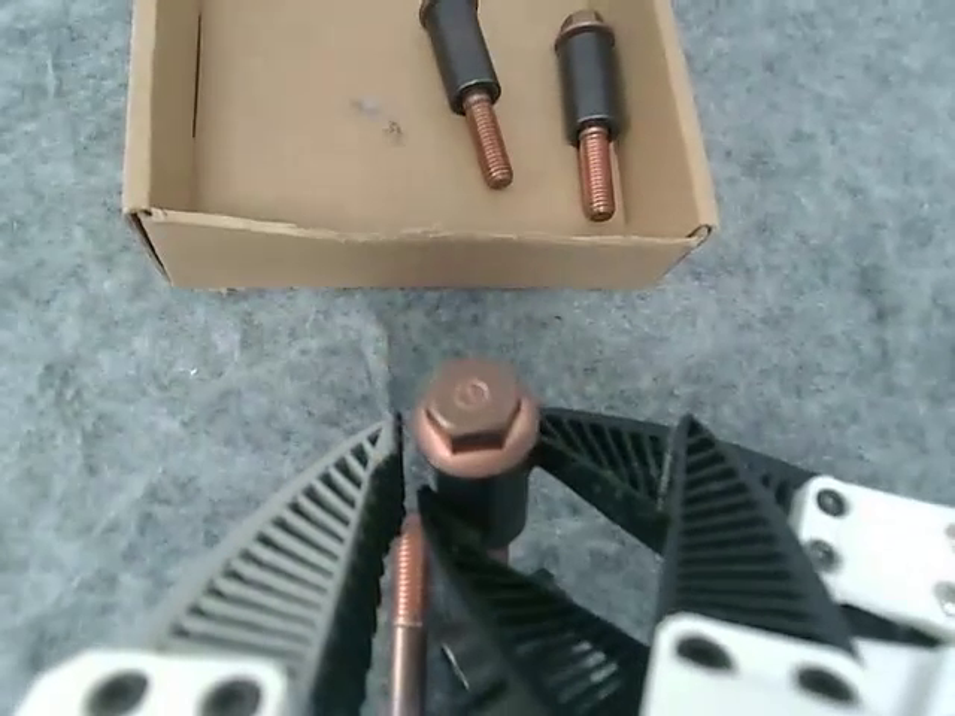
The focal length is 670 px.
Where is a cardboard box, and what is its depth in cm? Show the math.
Pixel: (166, 246)
Edge pixels: (126, 144), (702, 144)
Apparent size = 702 - 126 = 576 px
Actual size ≈ 15.4 cm
Depth = focal length · actual size / apparent size = 670 · 15.4 / 576 = 17.9 cm
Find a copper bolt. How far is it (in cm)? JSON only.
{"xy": [475, 422], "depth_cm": 10.3}
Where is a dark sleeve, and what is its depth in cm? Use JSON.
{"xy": [485, 500], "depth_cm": 10.8}
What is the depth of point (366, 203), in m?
0.21
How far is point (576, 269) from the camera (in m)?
0.20
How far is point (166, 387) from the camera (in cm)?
19.1
